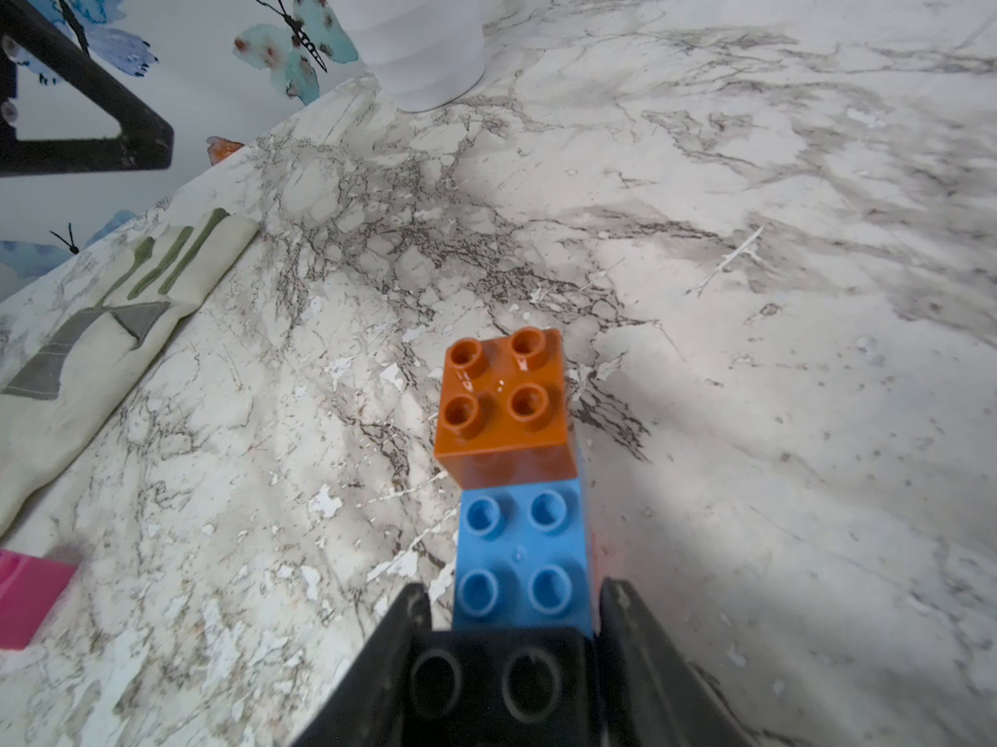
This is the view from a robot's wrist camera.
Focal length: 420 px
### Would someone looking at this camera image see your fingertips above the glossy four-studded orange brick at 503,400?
No.

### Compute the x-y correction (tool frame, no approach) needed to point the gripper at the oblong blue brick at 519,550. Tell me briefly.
The offset is 0.002m to the right and 0.018m up.

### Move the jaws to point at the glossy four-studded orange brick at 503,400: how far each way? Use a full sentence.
Move 0.001m to the left and 0.042m up to align with the glossy four-studded orange brick at 503,400.

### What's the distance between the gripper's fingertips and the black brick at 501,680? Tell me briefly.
I'd put it at 0.026m.

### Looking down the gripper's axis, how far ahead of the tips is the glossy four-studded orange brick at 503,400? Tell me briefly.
Roughly 0.016m.

